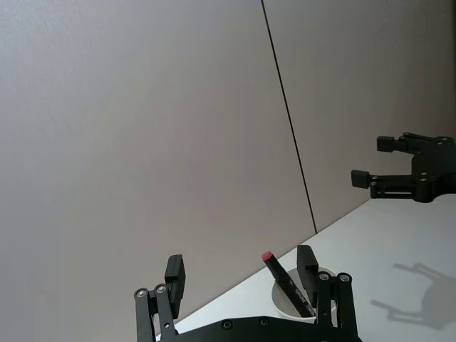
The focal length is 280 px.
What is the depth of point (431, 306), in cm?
40.9
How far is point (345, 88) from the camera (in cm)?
64.2
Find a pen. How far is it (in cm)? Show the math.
Pixel: (288, 283)
Edge pixels: (263, 253), (309, 317)
Size in pixels = √((309 - 263)² + (317 - 253)²) = 79 px
True size ≈ 9.5 cm
Depth = focal length · true size / size in pixels = 280 · 9.5 / 79 = 33.7 cm
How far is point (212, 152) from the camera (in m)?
0.525
